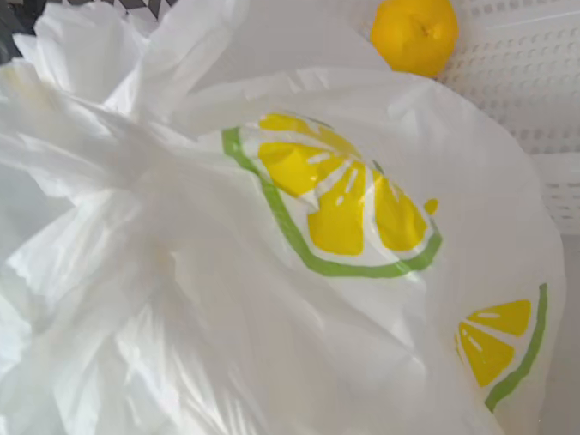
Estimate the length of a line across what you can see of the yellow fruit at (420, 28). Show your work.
Physical size ≈ 6.9 cm
Edges: (376, 14), (456, 41)
Size in pixels = √((456 − 376)² + (41 − 14)²) = 84 px
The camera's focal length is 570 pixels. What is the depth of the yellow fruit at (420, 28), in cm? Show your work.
Distance = focal length × physical size ÷ size in pixels = 570 × 6.9 ÷ 84 = 46.8 cm
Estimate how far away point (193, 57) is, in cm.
14.2
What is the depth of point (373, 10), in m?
0.52
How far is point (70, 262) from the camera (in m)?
0.10
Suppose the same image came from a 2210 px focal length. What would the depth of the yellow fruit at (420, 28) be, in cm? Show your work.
Distance = focal length × physical size ÷ size in pixels = 2210 × 6.9 ÷ 84 = 181.5 cm
